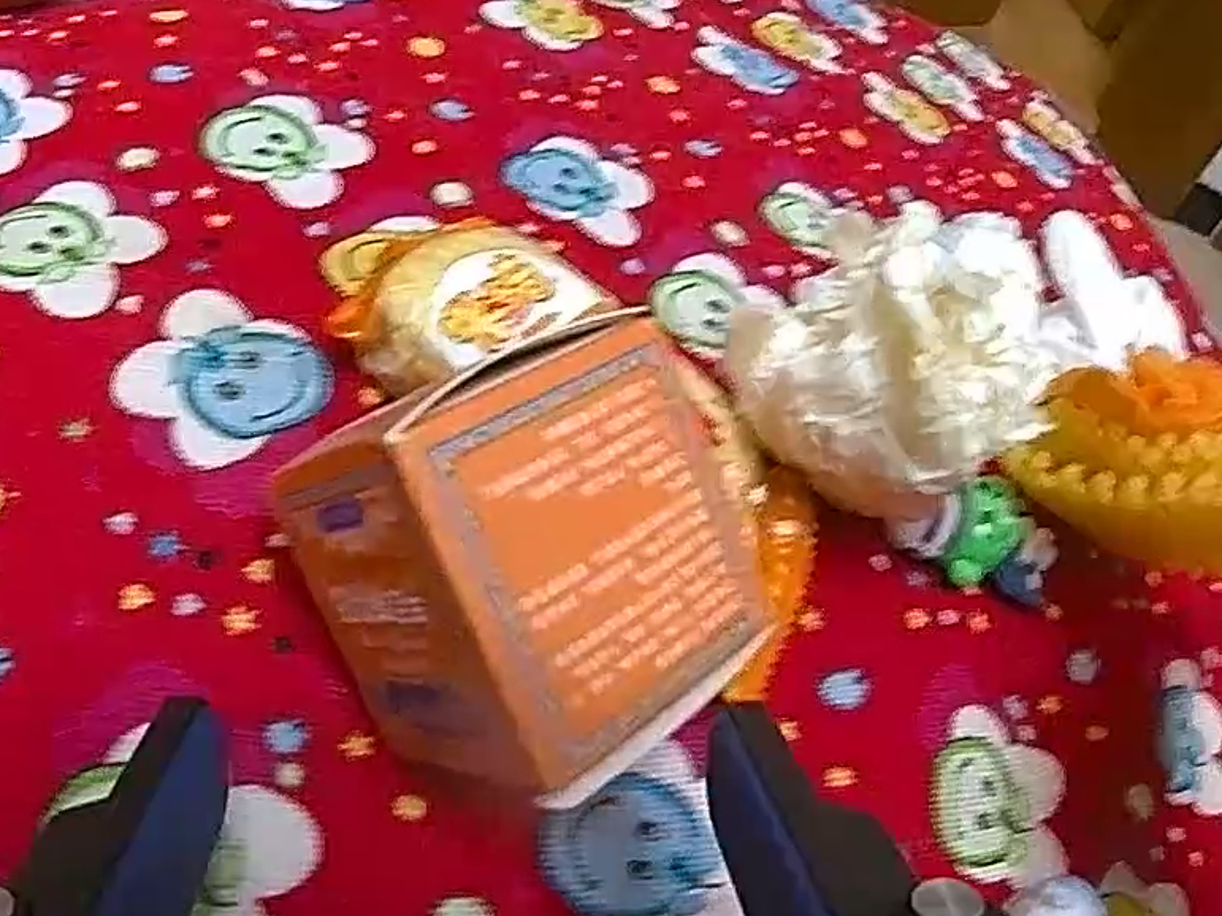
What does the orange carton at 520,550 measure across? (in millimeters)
Approx. 57 mm.
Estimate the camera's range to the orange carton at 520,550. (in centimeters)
Approx. 11.1 cm.
